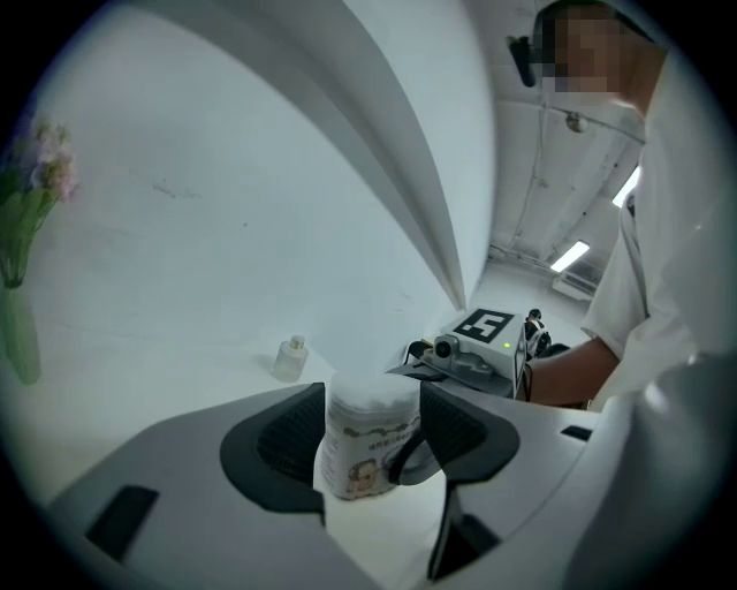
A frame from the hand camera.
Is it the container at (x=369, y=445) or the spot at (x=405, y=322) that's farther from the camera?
The spot at (x=405, y=322), I'd say.
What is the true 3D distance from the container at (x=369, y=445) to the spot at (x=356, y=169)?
That's roughly 61.1 centimeters.
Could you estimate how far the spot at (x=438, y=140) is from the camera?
Maybe 44.1 centimeters.
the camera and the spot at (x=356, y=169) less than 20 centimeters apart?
Nope.
